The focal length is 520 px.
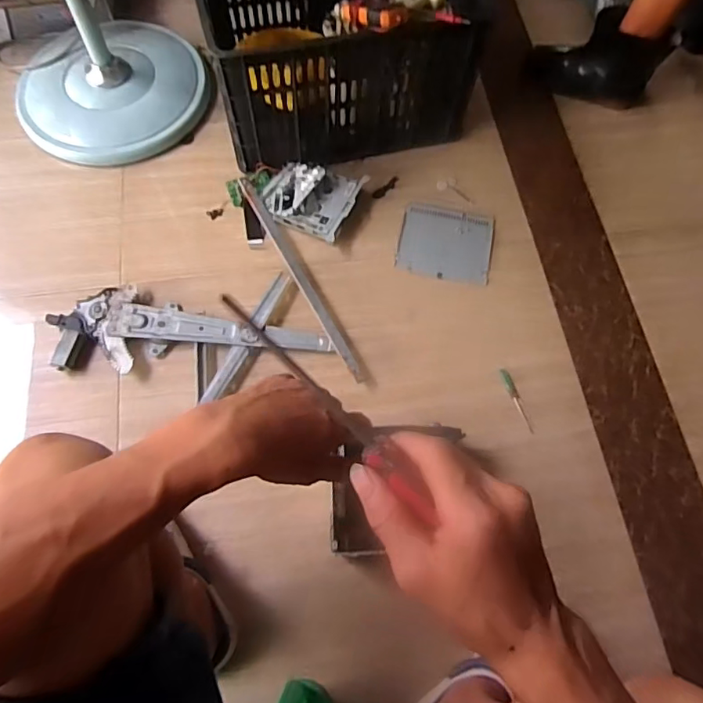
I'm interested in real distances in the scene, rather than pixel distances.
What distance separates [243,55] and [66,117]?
52.4 cm

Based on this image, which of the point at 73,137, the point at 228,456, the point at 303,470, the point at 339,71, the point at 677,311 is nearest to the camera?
the point at 228,456

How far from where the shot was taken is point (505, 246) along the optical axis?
1.018m

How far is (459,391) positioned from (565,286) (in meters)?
0.306

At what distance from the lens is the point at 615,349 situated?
949mm

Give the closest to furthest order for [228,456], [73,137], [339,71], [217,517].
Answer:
[228,456] < [217,517] < [339,71] < [73,137]

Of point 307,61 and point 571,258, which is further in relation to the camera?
point 571,258

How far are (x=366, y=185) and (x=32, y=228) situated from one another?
0.707m

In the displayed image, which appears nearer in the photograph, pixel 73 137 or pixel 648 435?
pixel 648 435

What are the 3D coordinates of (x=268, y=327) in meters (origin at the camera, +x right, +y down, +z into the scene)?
(-0.150, -0.043, 0.936)

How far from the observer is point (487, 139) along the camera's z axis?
1.128 metres

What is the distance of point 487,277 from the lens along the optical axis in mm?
1003

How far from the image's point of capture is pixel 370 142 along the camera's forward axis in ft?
3.557

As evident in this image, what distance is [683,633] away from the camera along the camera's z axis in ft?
2.580

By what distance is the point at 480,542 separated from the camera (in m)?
0.254

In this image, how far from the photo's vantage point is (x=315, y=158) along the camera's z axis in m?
1.075

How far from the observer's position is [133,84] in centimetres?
114.3

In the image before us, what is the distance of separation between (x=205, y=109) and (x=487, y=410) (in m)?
0.881

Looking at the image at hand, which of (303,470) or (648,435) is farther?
(648,435)

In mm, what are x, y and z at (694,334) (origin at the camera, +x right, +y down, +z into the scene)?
(656, -32, 995)

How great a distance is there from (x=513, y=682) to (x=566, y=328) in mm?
797

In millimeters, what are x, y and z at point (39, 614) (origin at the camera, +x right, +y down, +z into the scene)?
(-183, 154, 305)

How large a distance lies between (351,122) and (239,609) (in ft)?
2.904
